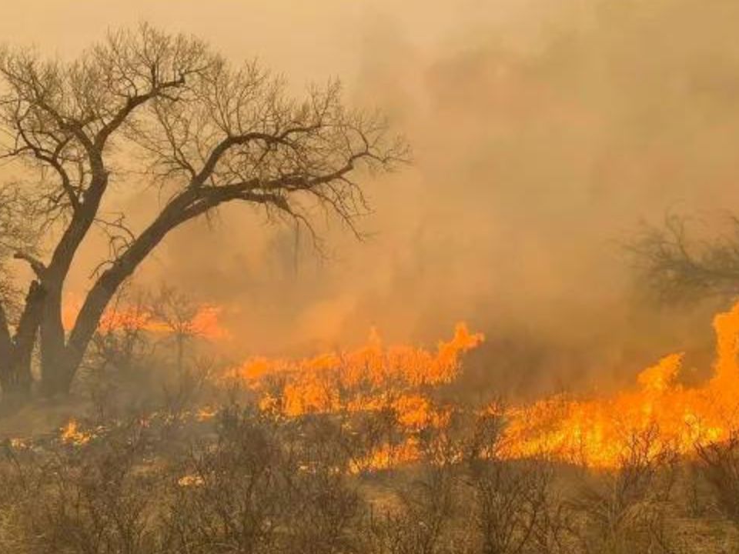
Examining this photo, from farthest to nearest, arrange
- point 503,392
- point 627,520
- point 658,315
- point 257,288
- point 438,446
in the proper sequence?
point 257,288 > point 658,315 > point 503,392 > point 438,446 > point 627,520

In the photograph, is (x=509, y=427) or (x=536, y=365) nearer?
(x=509, y=427)

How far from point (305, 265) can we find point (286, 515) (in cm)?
2632

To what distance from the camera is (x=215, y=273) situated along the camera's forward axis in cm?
3362

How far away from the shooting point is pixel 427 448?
909cm

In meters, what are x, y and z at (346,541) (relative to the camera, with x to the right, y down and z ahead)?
(-0.19, 2.24, 6.37)

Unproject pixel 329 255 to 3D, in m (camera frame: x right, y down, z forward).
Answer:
(-1.35, -0.75, 25.96)

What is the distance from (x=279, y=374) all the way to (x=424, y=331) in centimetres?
416

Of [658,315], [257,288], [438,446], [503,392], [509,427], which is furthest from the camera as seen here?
[257,288]

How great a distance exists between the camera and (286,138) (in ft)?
55.1

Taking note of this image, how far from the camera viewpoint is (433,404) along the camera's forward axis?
42.2 ft

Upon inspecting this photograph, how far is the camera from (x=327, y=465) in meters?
7.60

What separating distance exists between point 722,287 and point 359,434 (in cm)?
1250

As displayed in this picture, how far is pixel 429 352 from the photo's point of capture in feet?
61.7

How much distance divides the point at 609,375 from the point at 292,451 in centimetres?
855

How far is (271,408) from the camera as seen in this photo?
11.6m

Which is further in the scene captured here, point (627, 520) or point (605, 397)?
point (605, 397)

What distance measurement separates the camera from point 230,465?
25.0 feet

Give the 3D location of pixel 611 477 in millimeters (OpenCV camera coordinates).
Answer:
(2668, 2212, 8128)

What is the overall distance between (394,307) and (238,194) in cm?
797

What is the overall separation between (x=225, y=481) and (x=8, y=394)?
10805 mm

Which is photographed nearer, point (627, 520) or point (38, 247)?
point (627, 520)

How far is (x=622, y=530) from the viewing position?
5886 mm
